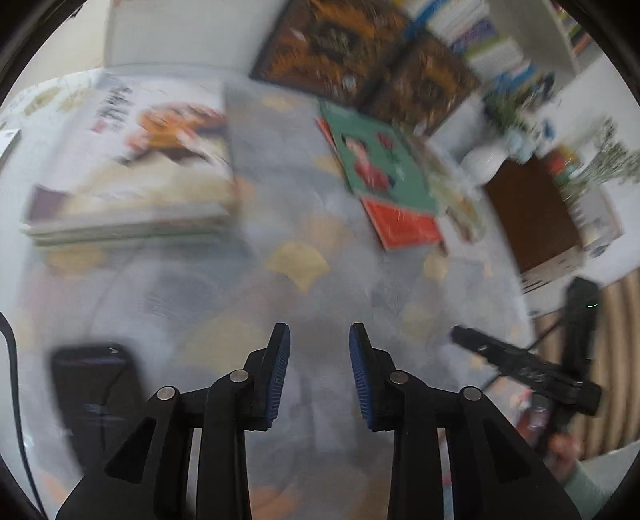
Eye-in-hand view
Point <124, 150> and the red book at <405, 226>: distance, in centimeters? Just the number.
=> 31.0
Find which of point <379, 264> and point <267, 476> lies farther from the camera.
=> point <379, 264>
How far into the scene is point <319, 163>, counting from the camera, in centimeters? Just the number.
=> 27.7
